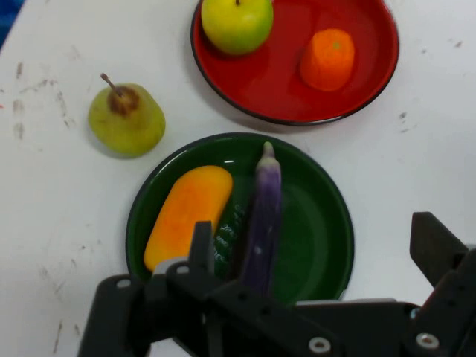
**Question:** Checking: how far is the red plate at [260, 82] from the green plate at [313, 269] in centimetres?
**Answer:** The direct distance between the red plate at [260, 82] and the green plate at [313, 269] works out to 22.4 cm.

**Question:** between the red plate at [260, 82] and the green plate at [313, 269] which is further from camera
**Answer:** Of the red plate at [260, 82] and the green plate at [313, 269], the more distant from the viewpoint is the red plate.

**Question:** How wide does the hand have to open to take the small orange at [326, 65] in centimetres?
**Answer:** The width across the small orange at [326, 65] works out to 5.5 cm.

**Question:** How far away does the small orange at [326, 65] sit from the point where this was shot in centimetres?
**Answer:** The camera sees the small orange at [326, 65] at a depth of 48.9 cm.

